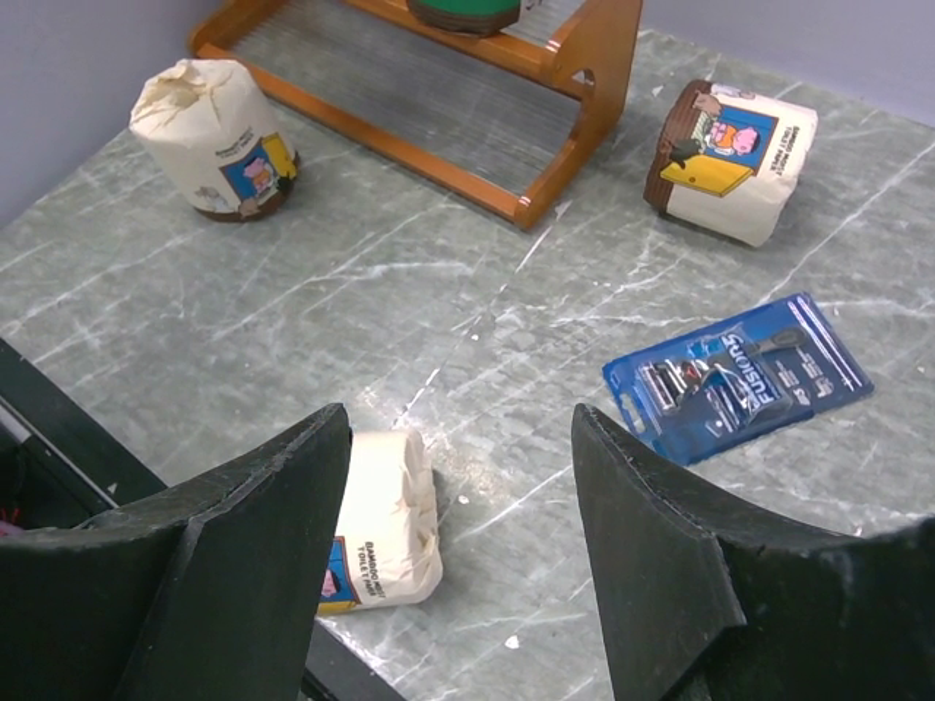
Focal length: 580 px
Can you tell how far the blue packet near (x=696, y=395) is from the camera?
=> Around 46.2 cm.
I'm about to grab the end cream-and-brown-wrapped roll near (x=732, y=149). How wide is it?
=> That'd be about 11.2 cm.
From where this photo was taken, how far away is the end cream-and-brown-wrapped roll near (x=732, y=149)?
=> The end cream-and-brown-wrapped roll near (x=732, y=149) sits about 45.6 cm away.
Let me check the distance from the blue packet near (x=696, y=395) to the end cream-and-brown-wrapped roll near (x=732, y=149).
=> Just about 19.9 cm.
